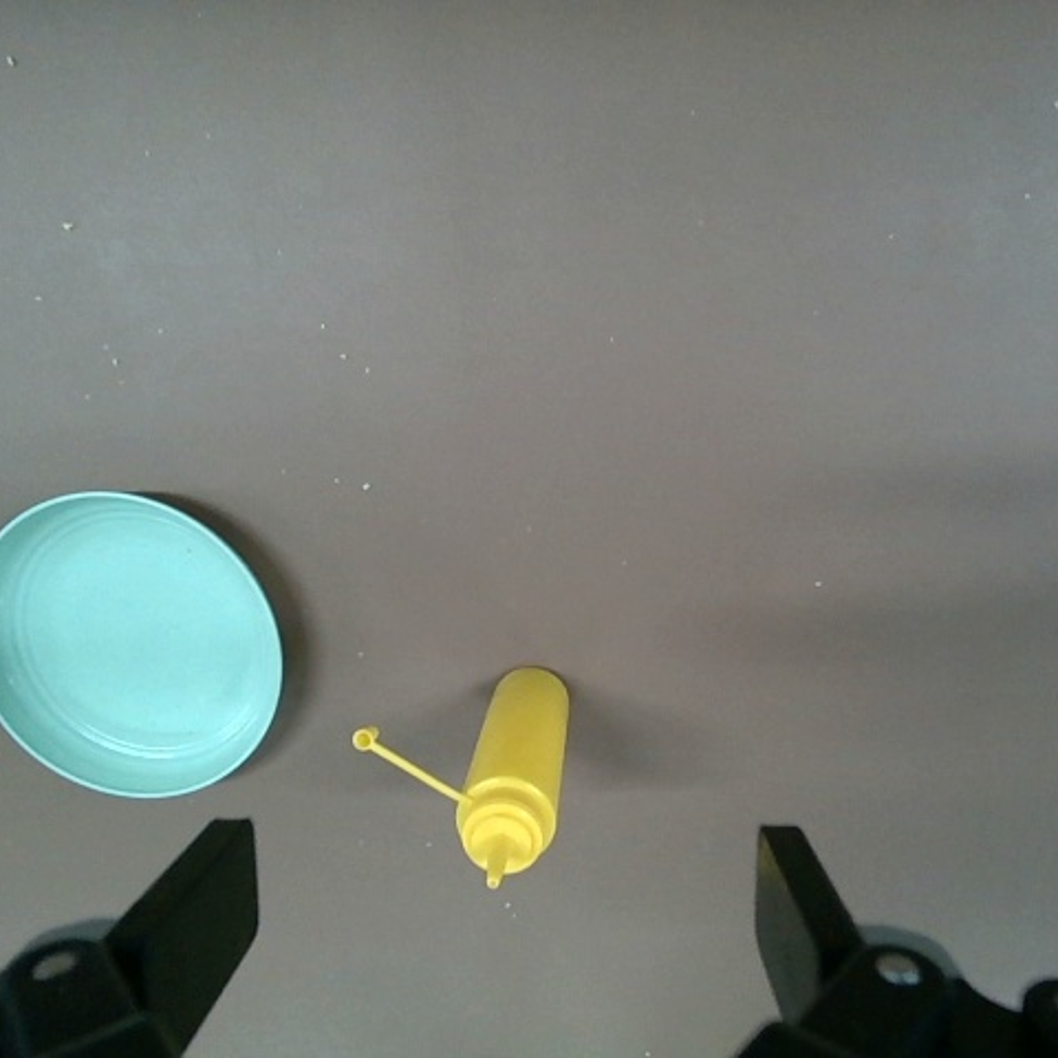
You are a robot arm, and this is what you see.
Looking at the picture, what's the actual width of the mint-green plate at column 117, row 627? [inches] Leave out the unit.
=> 7.8
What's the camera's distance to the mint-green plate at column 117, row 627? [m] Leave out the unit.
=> 0.536
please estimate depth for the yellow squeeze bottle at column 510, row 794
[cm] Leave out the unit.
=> 39.6
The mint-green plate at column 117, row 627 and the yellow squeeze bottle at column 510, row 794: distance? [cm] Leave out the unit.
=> 30.1
